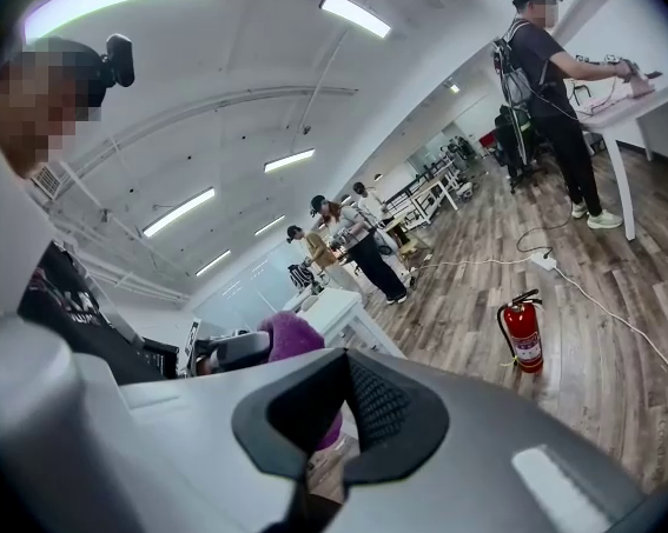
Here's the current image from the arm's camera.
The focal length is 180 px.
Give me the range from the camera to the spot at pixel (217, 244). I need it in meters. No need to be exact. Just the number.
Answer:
4.9
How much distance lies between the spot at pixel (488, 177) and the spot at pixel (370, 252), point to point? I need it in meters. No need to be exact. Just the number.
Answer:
4.0
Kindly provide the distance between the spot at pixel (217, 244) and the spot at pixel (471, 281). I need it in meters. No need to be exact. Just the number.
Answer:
6.0
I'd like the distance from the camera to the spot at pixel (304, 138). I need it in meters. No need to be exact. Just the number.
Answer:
3.7
